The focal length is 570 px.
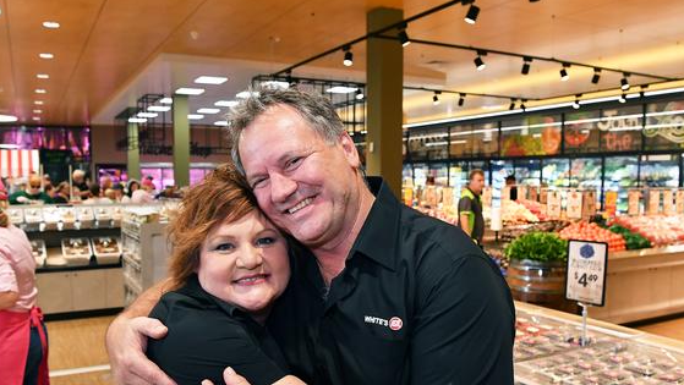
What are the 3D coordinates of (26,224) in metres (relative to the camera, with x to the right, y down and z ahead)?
(-4.00, 0.40, 7.16)

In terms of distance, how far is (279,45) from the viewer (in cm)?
907

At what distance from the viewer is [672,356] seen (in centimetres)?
263

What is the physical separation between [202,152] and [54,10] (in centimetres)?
1118

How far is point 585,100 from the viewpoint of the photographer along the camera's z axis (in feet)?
46.9

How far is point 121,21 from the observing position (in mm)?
7348

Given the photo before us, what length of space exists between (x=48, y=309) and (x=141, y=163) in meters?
16.2

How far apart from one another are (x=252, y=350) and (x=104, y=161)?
2272cm

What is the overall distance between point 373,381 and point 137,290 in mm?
4042

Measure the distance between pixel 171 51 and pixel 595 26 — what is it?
6338 mm

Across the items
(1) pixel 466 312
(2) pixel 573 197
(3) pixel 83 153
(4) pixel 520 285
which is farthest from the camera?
(3) pixel 83 153

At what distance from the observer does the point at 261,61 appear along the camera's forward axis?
9855 mm

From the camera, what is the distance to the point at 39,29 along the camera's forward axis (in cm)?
777

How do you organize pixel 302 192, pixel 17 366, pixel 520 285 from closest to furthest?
1. pixel 302 192
2. pixel 17 366
3. pixel 520 285

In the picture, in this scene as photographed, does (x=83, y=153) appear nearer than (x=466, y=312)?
No

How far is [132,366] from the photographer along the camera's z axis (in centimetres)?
129

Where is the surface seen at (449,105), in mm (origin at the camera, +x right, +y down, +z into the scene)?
(3046, -2458, 16263)

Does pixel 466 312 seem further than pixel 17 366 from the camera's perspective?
No

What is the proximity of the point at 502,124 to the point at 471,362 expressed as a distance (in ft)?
53.4

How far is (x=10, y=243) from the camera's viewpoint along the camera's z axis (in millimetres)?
3350

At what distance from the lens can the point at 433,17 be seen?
750 centimetres

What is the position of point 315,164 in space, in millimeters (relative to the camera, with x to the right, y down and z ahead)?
(-63, -65, 1327)

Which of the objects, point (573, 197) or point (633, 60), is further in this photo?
point (633, 60)
